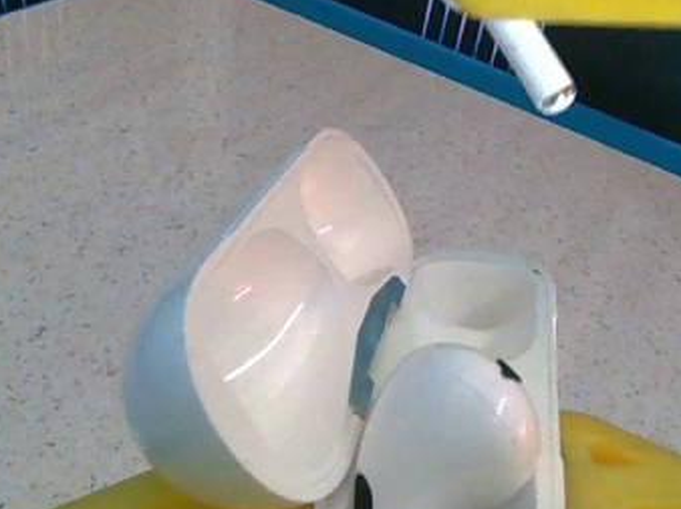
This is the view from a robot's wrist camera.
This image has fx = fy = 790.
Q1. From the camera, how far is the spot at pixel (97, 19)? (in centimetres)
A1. 65.6 cm, roughly.

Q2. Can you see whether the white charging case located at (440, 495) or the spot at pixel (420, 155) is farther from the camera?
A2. The spot at pixel (420, 155) is the farther one.

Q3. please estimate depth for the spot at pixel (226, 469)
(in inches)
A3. Maybe 2.5 in.

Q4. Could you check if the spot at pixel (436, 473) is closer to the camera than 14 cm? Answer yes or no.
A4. yes

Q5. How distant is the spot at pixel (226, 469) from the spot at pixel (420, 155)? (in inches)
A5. Best guess: 20.0 in.

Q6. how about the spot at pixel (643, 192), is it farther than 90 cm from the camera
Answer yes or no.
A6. no

